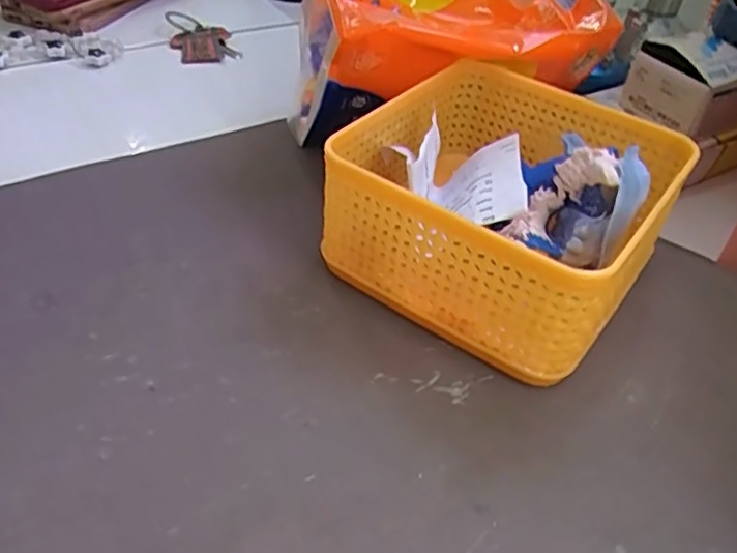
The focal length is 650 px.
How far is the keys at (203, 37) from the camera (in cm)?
49.8
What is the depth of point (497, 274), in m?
0.274
